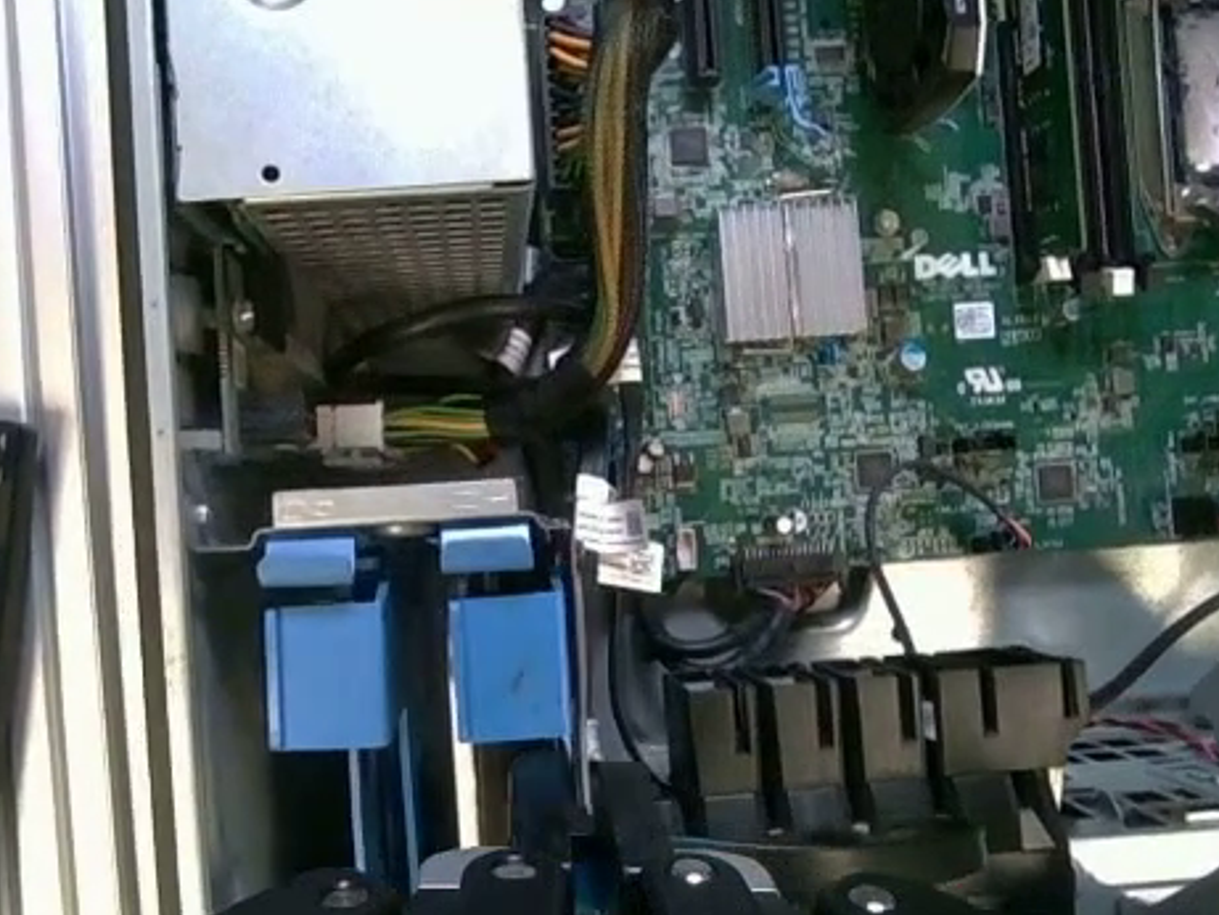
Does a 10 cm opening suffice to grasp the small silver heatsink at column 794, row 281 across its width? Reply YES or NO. YES.
